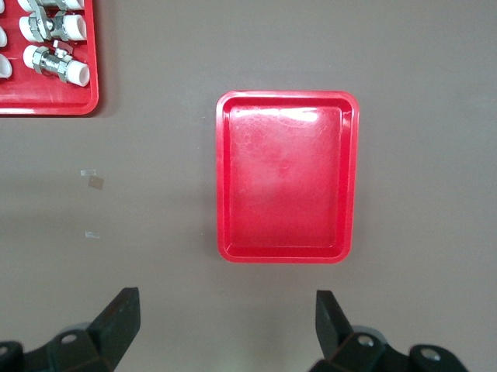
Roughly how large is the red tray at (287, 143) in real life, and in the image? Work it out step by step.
Actual size ≈ 32.8 cm
Opposite edges: (287, 91), (287, 262)
Size in pixels = 262 − 91 = 171 px
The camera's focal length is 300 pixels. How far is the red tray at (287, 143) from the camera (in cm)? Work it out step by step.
Depth = focal length × actual size / size in pixels = 300 × 32.8 / 171 = 57.5 cm
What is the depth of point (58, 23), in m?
0.511
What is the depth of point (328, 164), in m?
0.592
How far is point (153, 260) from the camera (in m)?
0.633
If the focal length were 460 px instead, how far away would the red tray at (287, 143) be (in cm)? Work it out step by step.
Depth = focal length × actual size / size in pixels = 460 × 32.8 / 171 = 88.2 cm
